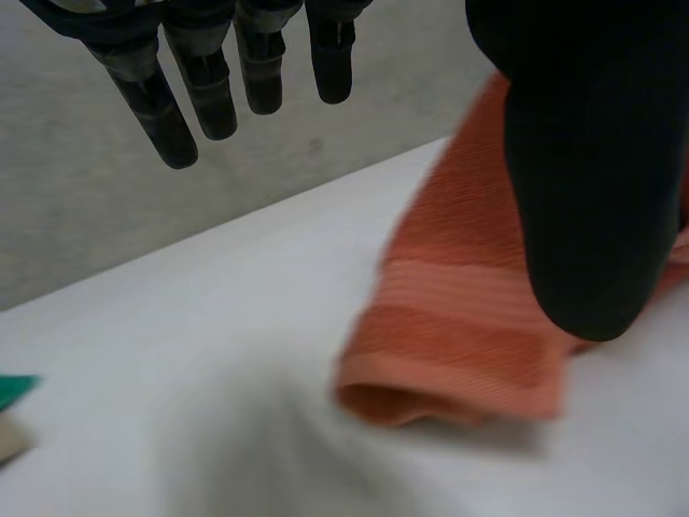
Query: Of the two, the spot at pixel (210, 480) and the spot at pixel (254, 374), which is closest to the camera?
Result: the spot at pixel (210, 480)
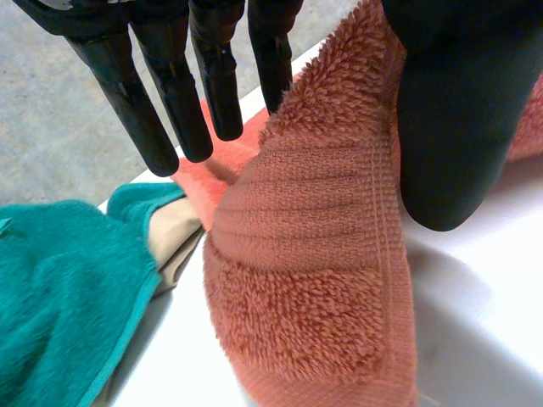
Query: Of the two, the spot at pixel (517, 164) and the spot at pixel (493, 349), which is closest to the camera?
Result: the spot at pixel (493, 349)
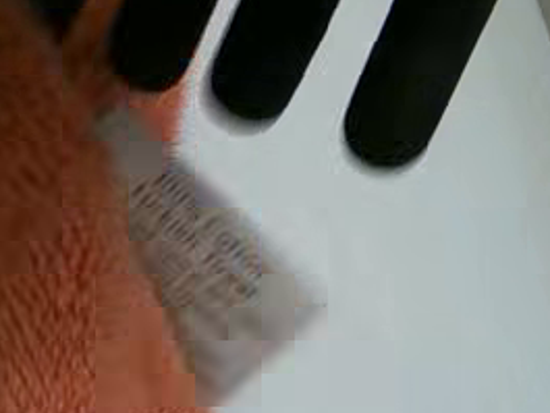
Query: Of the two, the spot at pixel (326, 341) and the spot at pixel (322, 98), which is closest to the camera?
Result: the spot at pixel (326, 341)
